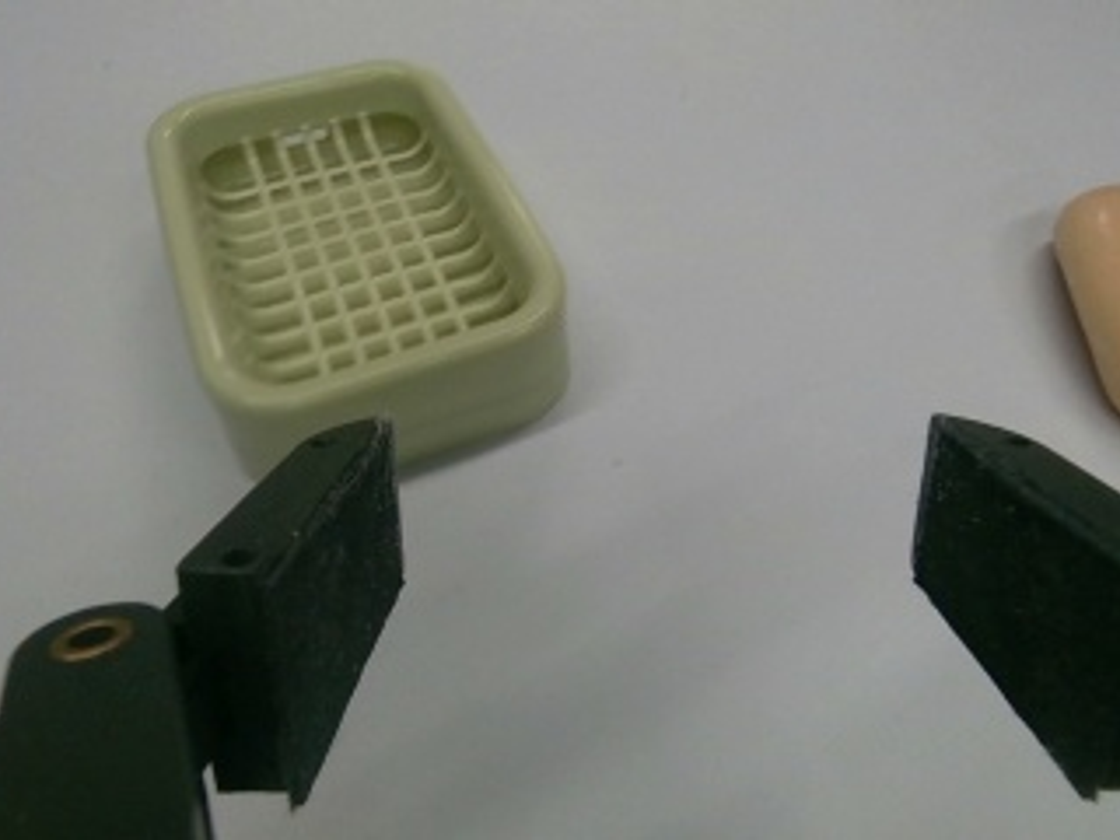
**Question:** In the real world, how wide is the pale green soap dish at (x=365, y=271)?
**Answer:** 8.3cm

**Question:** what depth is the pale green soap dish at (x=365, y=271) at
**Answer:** 19.7cm

